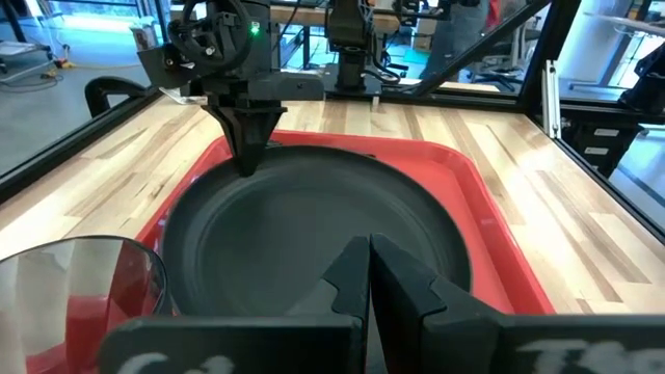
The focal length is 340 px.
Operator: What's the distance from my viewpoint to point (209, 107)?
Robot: About 315 mm.
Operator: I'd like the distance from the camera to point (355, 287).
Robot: 70 mm from the camera.
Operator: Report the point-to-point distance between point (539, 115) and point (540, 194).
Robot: Roughly 328 mm in a straight line.
